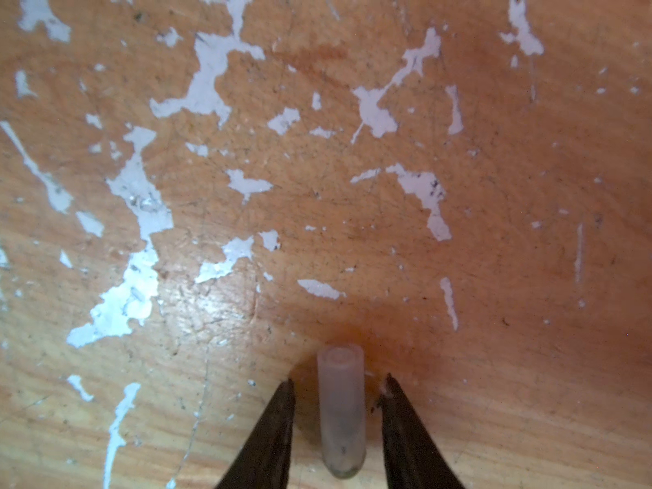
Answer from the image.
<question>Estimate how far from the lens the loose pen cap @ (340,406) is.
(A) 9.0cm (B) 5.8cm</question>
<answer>(A)</answer>
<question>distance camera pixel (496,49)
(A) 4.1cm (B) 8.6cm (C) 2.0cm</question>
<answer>(B)</answer>
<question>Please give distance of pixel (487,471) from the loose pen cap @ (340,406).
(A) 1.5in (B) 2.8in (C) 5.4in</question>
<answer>(B)</answer>
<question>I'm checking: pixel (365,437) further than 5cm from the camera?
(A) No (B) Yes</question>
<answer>(B)</answer>
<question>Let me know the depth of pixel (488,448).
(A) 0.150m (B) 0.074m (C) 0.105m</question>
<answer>(C)</answer>
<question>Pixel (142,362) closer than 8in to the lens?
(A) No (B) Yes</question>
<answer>(B)</answer>
